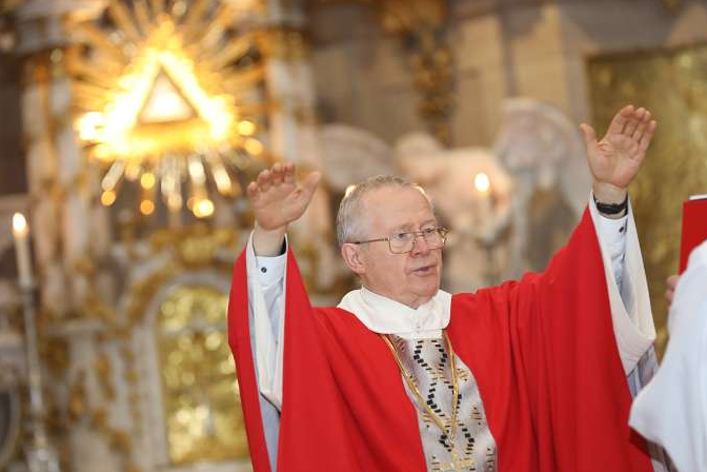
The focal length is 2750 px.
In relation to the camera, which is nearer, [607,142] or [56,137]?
[607,142]

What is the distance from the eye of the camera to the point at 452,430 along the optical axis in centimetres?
856

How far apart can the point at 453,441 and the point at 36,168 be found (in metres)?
11.2

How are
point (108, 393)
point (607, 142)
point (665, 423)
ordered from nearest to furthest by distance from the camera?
point (665, 423)
point (607, 142)
point (108, 393)

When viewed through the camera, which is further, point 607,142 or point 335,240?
point 335,240

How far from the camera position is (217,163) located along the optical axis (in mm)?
19907

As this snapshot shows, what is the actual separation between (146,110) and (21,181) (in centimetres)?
277

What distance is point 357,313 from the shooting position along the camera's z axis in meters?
9.01

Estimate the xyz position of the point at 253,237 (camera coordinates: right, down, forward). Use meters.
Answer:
(-0.31, 0.00, 8.44)

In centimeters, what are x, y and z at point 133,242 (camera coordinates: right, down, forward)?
(-153, 5, 1914)

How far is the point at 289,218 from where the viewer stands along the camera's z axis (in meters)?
8.20

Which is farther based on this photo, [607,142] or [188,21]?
[188,21]

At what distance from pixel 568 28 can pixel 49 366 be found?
14.9ft

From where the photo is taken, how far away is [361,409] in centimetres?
856

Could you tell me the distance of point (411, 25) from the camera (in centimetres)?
2087

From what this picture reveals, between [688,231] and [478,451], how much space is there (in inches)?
50.5

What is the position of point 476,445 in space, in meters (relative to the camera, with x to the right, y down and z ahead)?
(0.38, 0.65, 8.53)

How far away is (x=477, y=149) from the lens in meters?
20.6

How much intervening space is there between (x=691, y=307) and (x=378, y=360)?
7.96ft

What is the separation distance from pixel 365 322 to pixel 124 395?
1005cm

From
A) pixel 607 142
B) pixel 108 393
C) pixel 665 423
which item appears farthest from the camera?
pixel 108 393

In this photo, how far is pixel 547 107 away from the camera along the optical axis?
18093 millimetres

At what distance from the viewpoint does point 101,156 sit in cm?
1949
